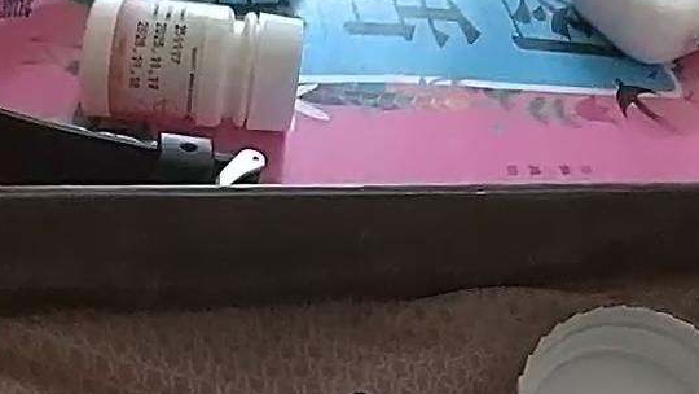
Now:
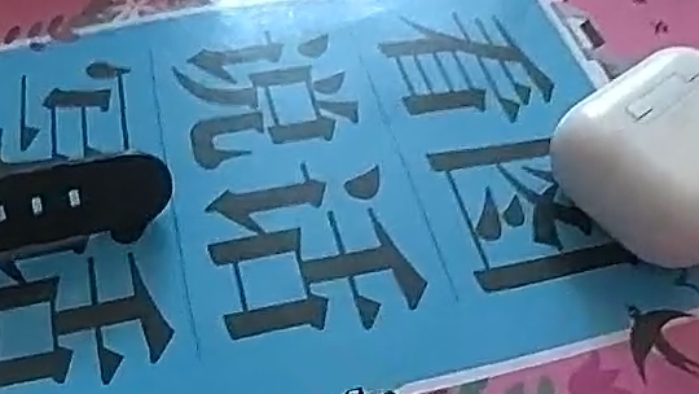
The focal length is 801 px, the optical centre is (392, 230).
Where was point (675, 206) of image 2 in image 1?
[651, 16]
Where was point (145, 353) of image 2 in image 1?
hidden
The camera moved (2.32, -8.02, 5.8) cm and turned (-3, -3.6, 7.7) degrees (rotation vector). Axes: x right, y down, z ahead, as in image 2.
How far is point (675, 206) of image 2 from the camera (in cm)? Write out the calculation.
Same point in image 1: (651, 16)
Lens distortion: too large to triangulate
Depth ~ 15.4 cm
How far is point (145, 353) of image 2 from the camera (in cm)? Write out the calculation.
Same point in image 1: hidden, so can't triangulate
Depth ~ 14.1 cm
